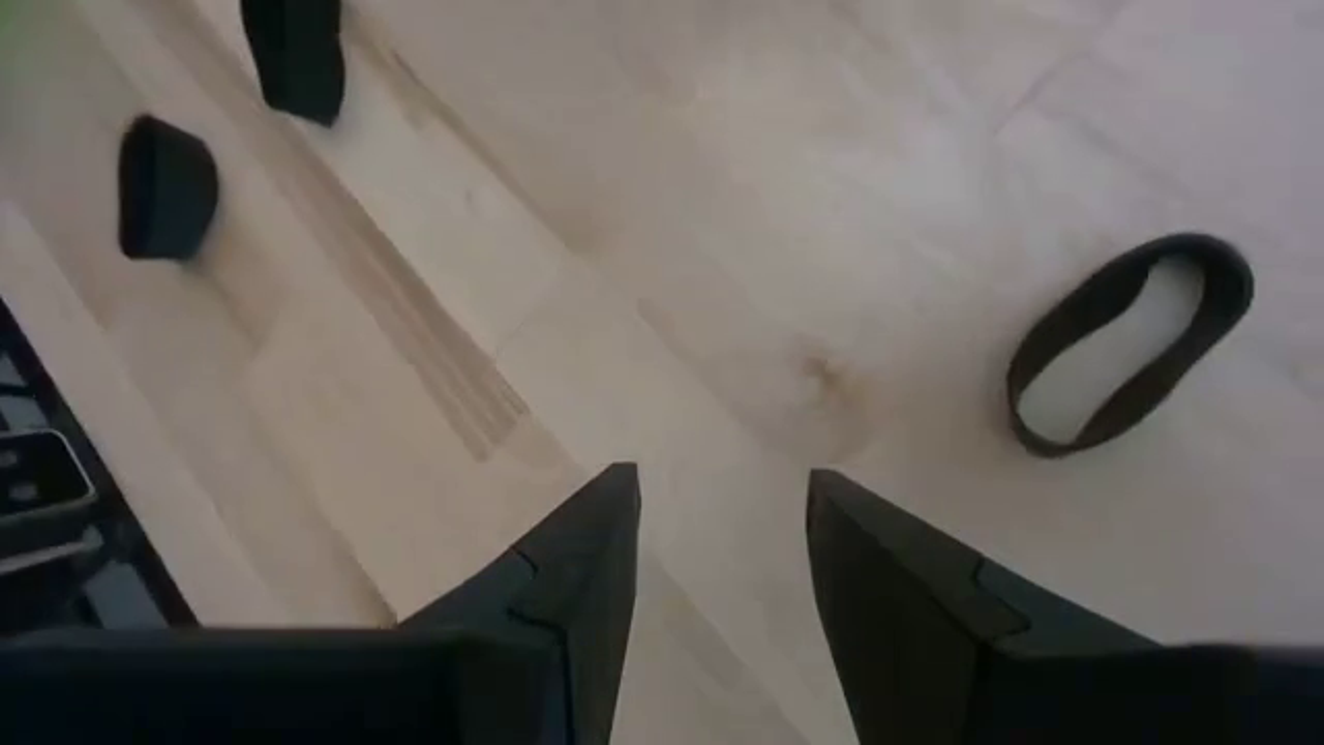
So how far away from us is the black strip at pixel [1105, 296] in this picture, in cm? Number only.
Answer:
14.4
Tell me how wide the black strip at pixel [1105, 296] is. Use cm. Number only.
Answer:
2.7
